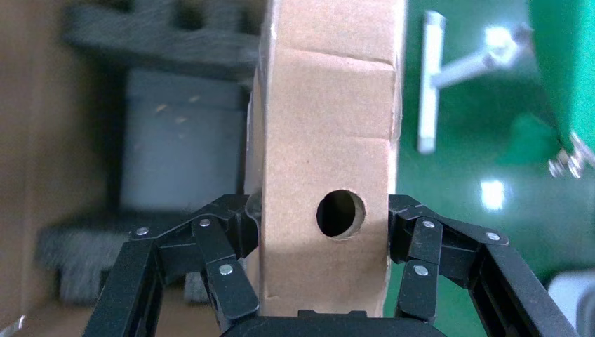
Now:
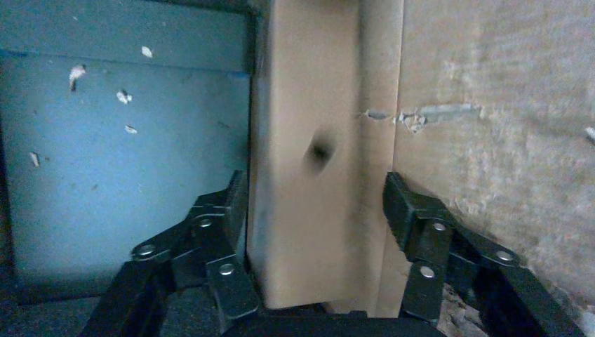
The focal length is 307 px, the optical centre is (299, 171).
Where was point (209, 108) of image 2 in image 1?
[221, 127]
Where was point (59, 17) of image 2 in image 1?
[159, 83]
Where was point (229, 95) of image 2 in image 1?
[232, 121]
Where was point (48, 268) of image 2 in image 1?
[134, 202]
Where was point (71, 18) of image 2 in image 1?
[163, 83]
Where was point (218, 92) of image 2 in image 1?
[226, 119]
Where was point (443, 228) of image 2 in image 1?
on the gripper
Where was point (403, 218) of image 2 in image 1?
on the gripper
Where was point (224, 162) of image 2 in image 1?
[227, 155]
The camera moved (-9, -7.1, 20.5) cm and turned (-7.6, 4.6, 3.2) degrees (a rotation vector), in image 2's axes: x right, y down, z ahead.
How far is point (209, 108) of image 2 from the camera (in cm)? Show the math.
Same point in image 1: (221, 127)
Lens distortion: small
Without the rotation = (221, 127) rotated by (7.6, -4.6, -3.2) degrees = (188, 88)
Parallax in x = 188 - 209 = -21 px
Pixels from centre = 188 - 299 = -111 px
Depth = (focal length * move right - pixels from centre * move ahead) / parallax = (307 * (-9) - (-111) * 20.5) / (-21) = (-2763 - (-2275.5)) / (-21) = -487.5 / (-21) = 23.2 cm
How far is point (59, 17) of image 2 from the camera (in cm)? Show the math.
Same point in image 1: (159, 83)
Lens distortion: small
Without the rotation = (159, 83) rotated by (7.6, -4.6, -3.2) degrees = (114, 42)
Parallax in x = 114 - 59 = 55 px
Pixels from centre = 114 - 299 = -185 px
Depth = (focal length * move right - pixels from centre * move ahead) / parallax = (307 * (-9) - (-185) * 20.5) / 55 = (-2763 - (-3792.5)) / 55 = 1029.5 / 55 = 18.7 cm
